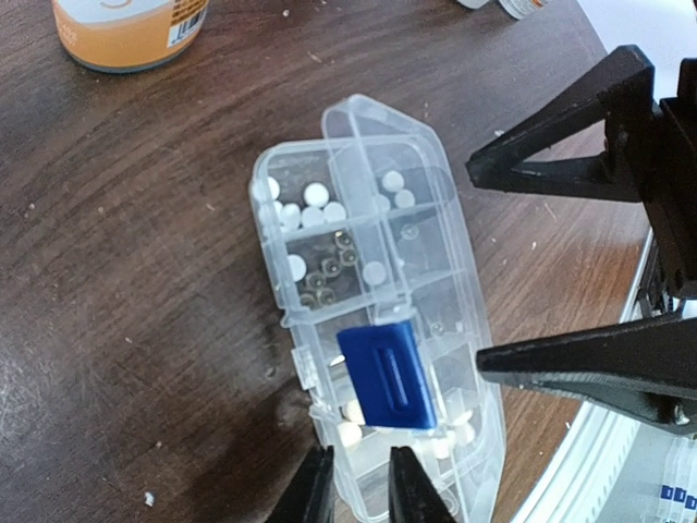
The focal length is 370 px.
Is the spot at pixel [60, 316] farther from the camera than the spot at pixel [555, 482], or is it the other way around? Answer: The spot at pixel [555, 482]
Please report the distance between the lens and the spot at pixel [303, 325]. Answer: Roughly 9.8 centimeters
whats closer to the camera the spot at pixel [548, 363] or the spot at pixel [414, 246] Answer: The spot at pixel [548, 363]
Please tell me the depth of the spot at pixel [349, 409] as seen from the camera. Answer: Roughly 11.1 centimeters
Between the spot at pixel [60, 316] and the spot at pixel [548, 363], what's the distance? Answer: Roughly 12.9 centimeters
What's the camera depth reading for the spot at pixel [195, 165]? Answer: Roughly 10.3 centimeters
